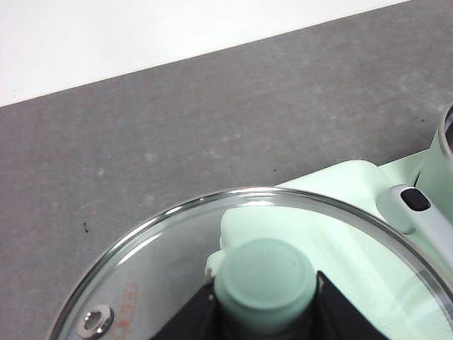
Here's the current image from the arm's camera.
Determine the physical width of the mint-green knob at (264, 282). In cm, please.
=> 2.5 centimeters.
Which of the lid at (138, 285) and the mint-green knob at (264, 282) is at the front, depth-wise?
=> The mint-green knob.
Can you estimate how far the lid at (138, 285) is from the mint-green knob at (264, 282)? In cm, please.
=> 7.6 centimeters.
